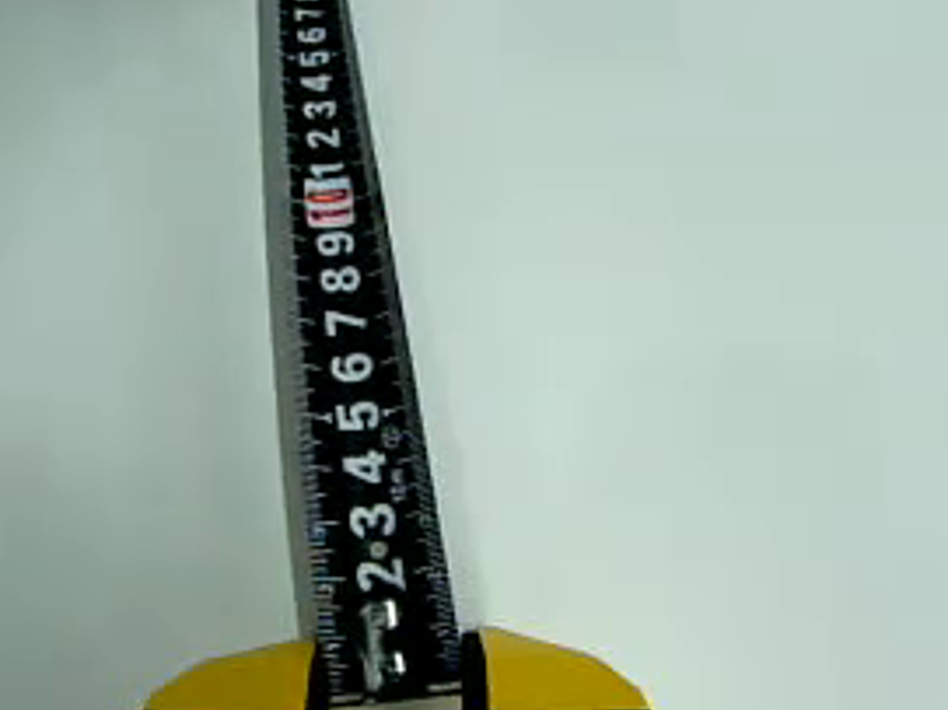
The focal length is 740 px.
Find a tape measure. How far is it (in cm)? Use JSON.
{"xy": [383, 624], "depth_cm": 11.6}
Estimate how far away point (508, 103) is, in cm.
19.6
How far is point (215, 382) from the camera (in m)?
0.155
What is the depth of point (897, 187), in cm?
18.1
